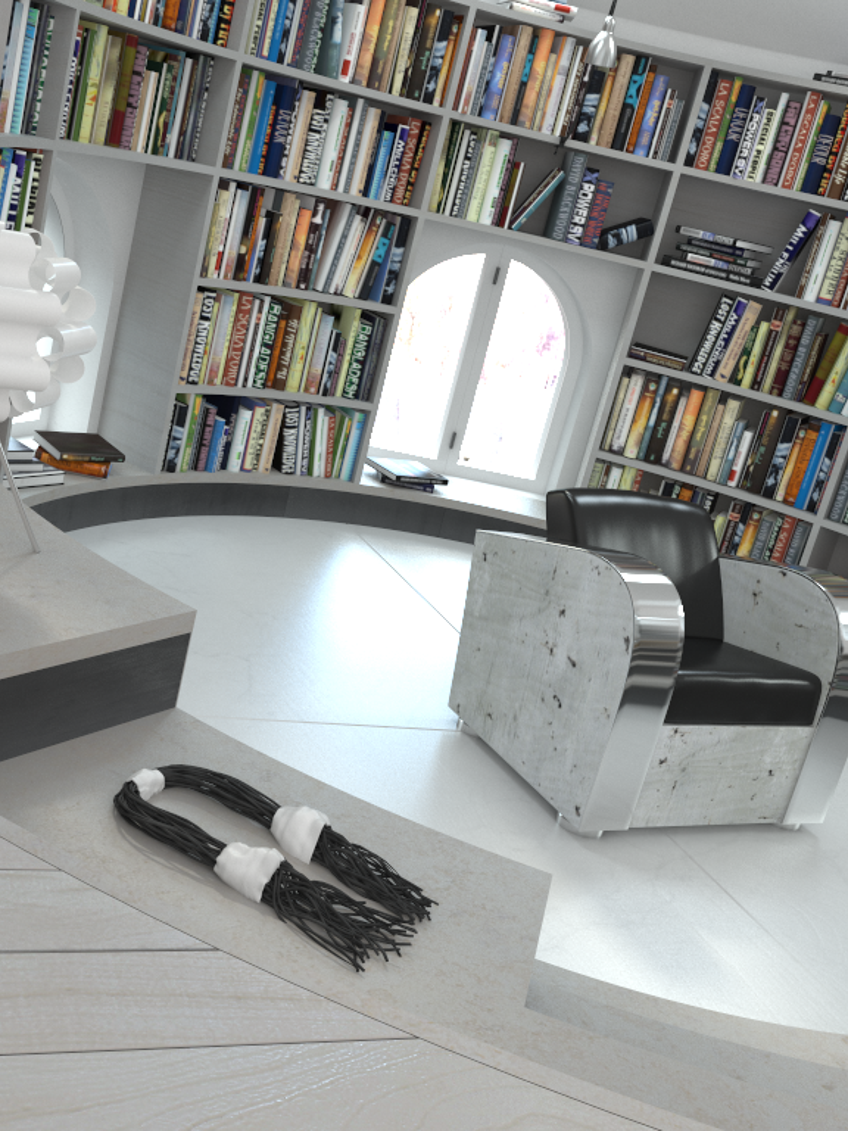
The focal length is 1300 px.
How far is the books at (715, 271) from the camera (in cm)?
523.8
